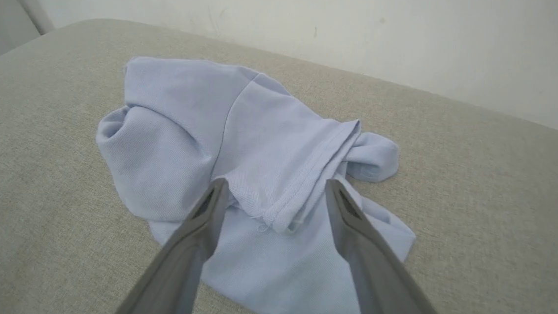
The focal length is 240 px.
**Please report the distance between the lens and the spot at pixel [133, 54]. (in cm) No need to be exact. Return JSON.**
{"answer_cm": 38}

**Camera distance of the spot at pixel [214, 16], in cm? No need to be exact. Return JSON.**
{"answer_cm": 58}

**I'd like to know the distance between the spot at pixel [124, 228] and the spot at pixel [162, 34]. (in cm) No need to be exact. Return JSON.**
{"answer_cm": 40}

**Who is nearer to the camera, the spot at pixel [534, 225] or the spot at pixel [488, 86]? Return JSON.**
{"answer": "spot at pixel [534, 225]"}

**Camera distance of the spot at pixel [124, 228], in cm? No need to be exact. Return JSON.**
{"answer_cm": 20}

